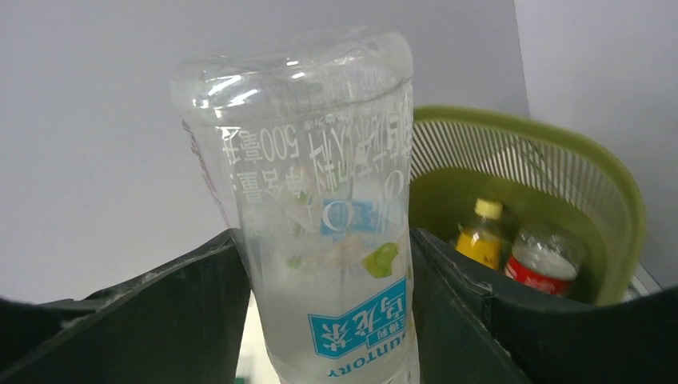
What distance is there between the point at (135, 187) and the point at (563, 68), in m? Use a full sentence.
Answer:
The vector from the point at (135, 187) to the point at (563, 68) has a length of 0.633 meters.
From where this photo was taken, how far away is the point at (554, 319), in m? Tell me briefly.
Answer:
The scene depth at the point at (554, 319) is 0.049 meters.
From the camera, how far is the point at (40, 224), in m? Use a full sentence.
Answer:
Looking through the camera, the point at (40, 224) is about 0.559 meters away.
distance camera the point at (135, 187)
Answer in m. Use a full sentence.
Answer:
Seen from the camera, the point at (135, 187) lies at a depth of 0.549 meters.
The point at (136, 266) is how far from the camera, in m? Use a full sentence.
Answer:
The point at (136, 266) lies at roughly 0.703 meters from the camera.
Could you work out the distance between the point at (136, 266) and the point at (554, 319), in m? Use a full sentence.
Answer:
The distance from the point at (136, 266) to the point at (554, 319) is 0.802 meters.
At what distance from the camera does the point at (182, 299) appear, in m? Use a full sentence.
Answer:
Seen from the camera, the point at (182, 299) lies at a depth of 0.076 meters.
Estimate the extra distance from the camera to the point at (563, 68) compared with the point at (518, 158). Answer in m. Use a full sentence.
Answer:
The depth of the point at (563, 68) exceeds that of the point at (518, 158) by 0.090 meters.
